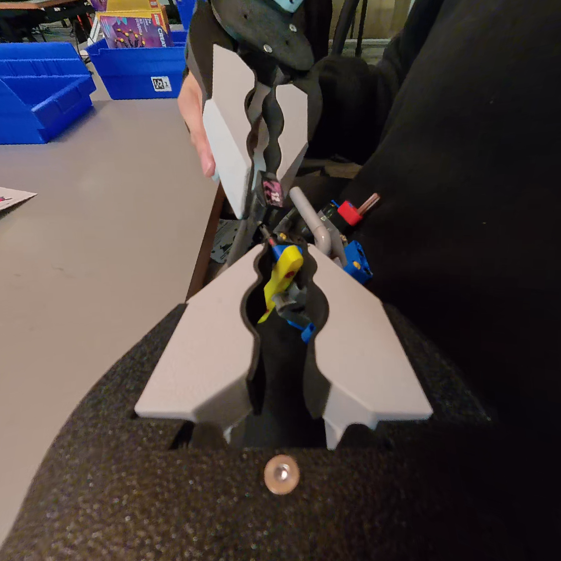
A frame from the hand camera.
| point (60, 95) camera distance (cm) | 49.8 |
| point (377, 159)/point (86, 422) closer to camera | point (86, 422) |
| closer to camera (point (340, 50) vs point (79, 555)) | point (79, 555) |
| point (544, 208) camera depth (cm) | 9.7 |
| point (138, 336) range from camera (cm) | 24.2 |
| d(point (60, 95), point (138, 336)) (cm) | 52.0 |
